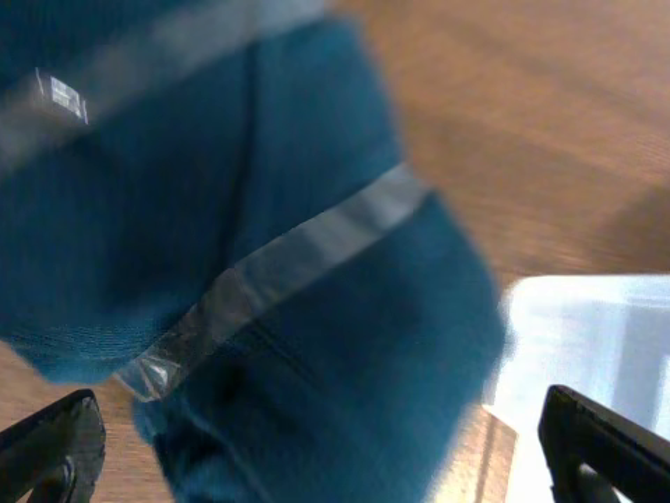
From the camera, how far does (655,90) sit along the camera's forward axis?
10.53 inches

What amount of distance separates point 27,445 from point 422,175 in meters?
0.181

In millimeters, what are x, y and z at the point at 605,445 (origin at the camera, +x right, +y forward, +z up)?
(44, 74, -32)

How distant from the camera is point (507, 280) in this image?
0.229m

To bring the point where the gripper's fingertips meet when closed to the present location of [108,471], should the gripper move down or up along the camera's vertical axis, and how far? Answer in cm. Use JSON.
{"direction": "down", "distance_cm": 4.8}

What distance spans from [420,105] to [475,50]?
0.043 meters

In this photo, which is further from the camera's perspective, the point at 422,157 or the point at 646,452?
the point at 422,157

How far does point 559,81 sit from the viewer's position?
9.52 inches

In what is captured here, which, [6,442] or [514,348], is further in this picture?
[514,348]

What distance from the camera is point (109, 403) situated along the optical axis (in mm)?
166

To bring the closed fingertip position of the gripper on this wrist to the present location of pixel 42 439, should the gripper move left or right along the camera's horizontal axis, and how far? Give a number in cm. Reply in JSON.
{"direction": "left", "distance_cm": 4.7}

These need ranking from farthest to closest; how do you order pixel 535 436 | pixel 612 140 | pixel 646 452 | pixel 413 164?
pixel 612 140, pixel 535 436, pixel 413 164, pixel 646 452

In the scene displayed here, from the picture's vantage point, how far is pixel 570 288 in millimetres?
238

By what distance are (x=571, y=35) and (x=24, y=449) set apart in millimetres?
289

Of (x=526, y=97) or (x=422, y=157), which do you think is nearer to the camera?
(x=422, y=157)

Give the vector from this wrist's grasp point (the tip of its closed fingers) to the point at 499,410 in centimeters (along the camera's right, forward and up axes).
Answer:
(8.4, 13.0, -4.5)

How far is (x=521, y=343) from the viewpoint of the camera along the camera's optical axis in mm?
228

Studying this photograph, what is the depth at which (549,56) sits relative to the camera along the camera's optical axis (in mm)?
239

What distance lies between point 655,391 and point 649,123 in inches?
6.16

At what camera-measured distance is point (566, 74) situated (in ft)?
0.798

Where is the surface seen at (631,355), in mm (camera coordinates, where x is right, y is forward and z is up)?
(167, 256, -59)

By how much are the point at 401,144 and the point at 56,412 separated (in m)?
0.170

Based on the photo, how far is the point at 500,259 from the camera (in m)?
0.229

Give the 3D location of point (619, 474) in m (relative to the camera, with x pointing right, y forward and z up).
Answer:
(0.045, 0.071, -0.035)

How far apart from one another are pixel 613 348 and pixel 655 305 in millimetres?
39

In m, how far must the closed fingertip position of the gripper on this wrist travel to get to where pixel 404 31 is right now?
0.179

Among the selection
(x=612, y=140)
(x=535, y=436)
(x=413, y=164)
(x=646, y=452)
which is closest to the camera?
(x=646, y=452)
